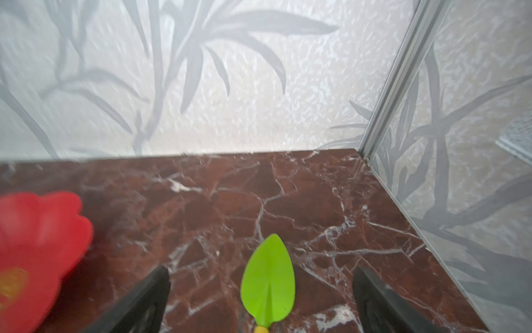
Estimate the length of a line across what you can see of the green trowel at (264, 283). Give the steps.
Real span ≈ 7.3 cm
Opposite edges: (241, 283), (294, 283)
Span in the image = 294 − 241 = 53 px
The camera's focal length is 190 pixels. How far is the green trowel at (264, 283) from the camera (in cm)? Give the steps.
Depth = focal length × real span / span in the image = 190 × 7.3 / 53 = 26.2 cm
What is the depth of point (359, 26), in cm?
35.8
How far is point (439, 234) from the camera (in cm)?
34.3
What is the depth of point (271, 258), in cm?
27.5
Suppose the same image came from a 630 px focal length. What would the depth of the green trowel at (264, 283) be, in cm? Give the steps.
Depth = focal length × real span / span in the image = 630 × 7.3 / 53 = 86.8 cm
